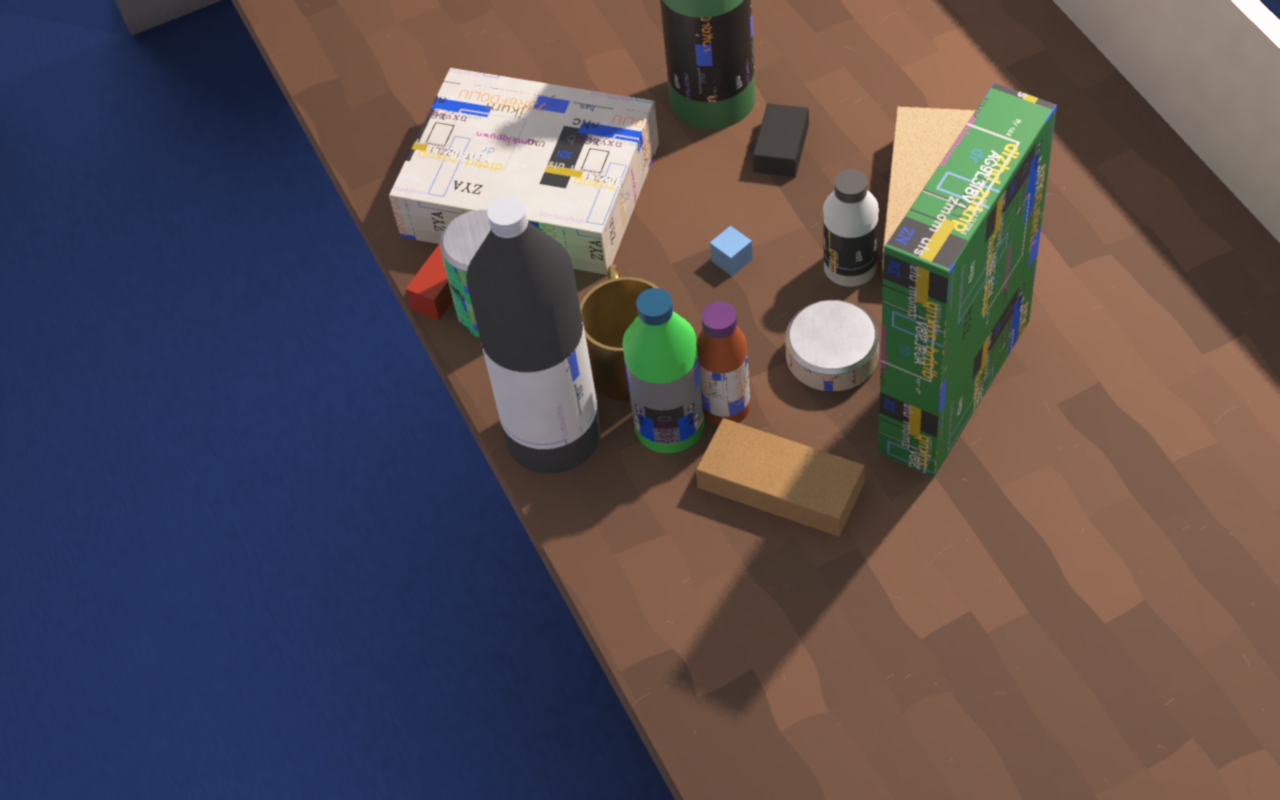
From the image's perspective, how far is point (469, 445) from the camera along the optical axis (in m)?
2.939

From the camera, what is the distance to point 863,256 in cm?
184.0

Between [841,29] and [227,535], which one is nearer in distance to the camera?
[841,29]

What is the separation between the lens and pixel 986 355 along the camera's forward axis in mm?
1732

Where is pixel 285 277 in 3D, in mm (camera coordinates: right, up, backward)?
(-567, 196, -3157)

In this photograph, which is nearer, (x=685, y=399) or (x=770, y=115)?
(x=685, y=399)

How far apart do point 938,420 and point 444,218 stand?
53.7 cm

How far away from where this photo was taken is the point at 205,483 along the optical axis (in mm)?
2938

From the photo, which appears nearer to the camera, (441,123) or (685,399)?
(685,399)

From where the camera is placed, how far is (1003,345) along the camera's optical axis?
5.826 feet

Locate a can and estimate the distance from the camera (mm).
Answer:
(832,345), 1791 mm

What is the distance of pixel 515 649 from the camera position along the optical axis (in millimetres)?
2734

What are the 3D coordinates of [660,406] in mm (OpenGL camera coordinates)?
(18, -6, -1720)

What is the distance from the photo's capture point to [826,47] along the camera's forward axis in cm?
205.7

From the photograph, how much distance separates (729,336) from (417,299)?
342mm

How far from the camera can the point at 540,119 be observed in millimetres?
1944

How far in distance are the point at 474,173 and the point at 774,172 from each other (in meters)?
0.297

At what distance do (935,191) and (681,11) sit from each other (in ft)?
1.411
